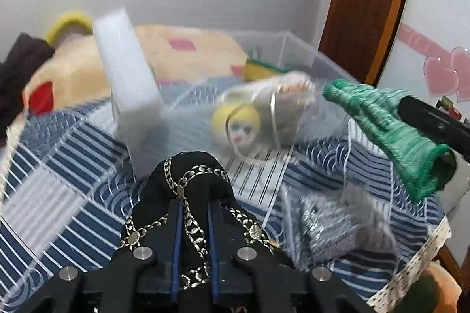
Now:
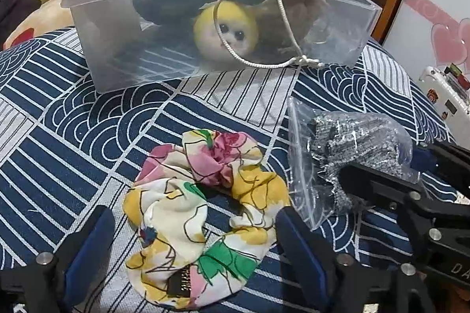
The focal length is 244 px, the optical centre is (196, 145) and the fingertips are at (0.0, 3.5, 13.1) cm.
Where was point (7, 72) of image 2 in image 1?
[48, 144]
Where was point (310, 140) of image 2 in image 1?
[298, 213]
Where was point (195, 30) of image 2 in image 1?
[212, 123]
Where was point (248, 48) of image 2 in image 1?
[253, 138]
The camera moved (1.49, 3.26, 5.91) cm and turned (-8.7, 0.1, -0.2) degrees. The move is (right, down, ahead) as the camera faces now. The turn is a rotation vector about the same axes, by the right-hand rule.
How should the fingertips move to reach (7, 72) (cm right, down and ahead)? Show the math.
Match in image 1: (48, 144)
Lens distortion: too large to triangulate
Depth ≈ 17.4 cm
Right of the camera ≈ -18.1 cm
Down from the camera ≈ -7.0 cm
Offset = (right, down, depth) − fingertips = (-18.1, -7.0, 17.4) − (0.0, 3.5, 13.1) = (-18.1, -10.5, 4.3) cm
Would closing now pinch that exact spot? no
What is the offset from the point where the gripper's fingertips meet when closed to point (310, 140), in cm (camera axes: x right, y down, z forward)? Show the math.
Match in image 1: (298, 213)
Lens distortion: too large to triangulate
Depth ≈ 13.9 cm
Right of the camera ≈ 7.0 cm
Down from the camera ≈ -0.3 cm
Offset = (right, down, depth) − fingertips = (7.0, -0.3, 13.9) − (0.0, 3.5, 13.1) = (7.0, -3.8, 0.8) cm
Would closing now pinch that exact spot? no
